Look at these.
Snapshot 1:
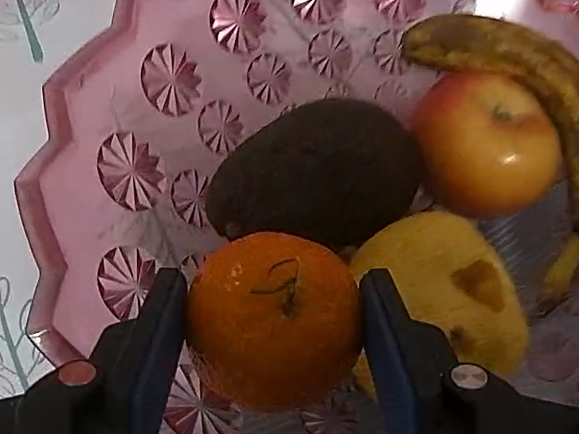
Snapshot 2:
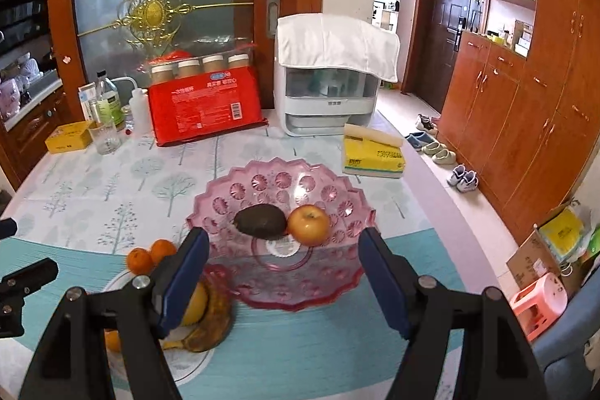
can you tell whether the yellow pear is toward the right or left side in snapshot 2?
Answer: left
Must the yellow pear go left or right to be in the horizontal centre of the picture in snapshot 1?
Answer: left
